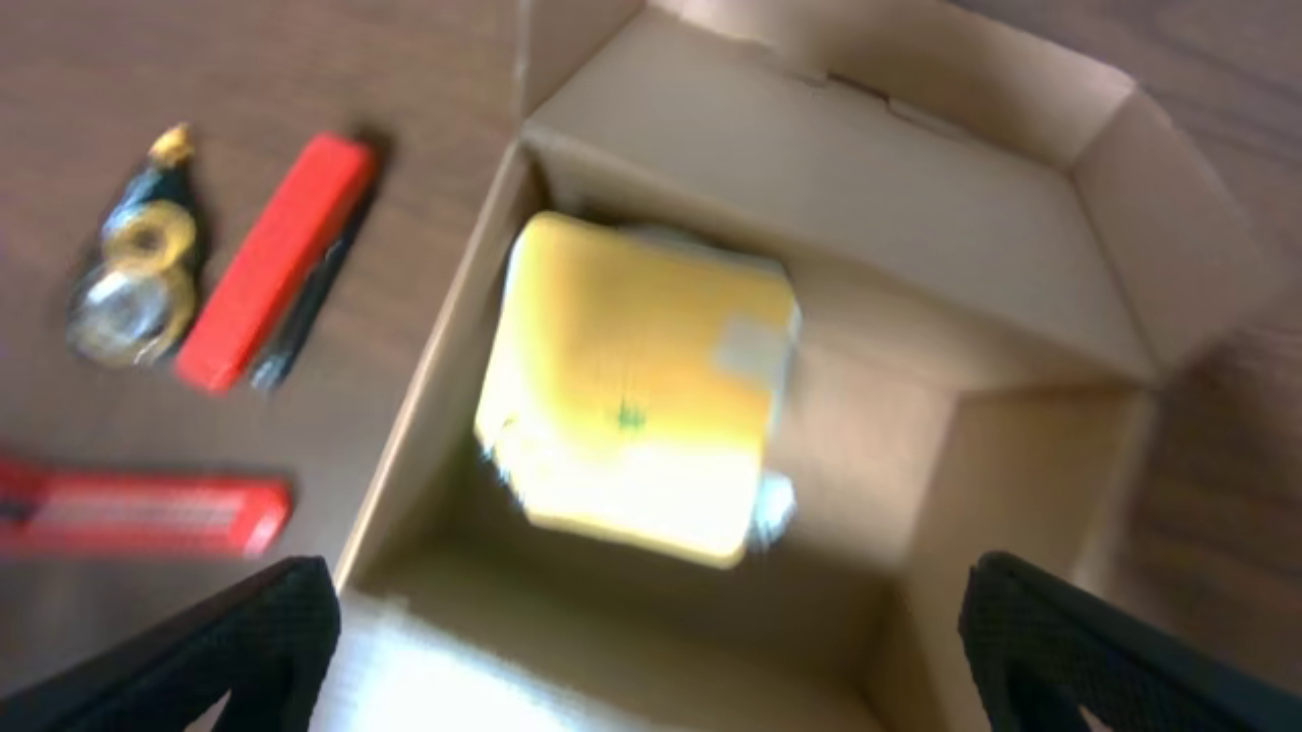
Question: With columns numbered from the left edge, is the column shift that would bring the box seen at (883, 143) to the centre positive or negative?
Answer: Negative

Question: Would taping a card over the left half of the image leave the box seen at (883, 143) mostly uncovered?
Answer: Yes

